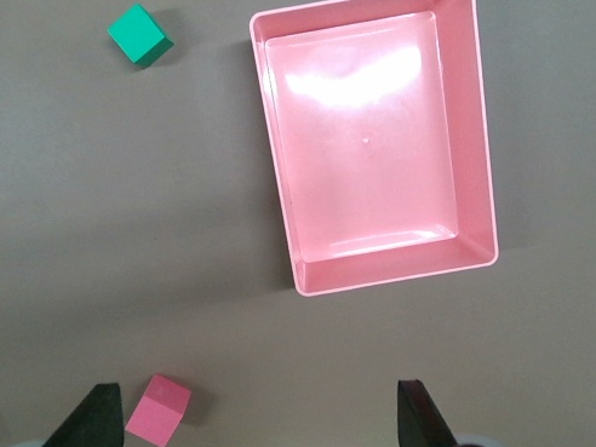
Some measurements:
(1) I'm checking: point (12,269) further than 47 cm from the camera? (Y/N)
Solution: Y.
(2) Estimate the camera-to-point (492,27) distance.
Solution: ~58.7 cm.
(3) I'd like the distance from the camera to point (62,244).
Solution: ~63.5 cm.
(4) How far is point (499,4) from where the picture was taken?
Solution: ~58.2 cm.
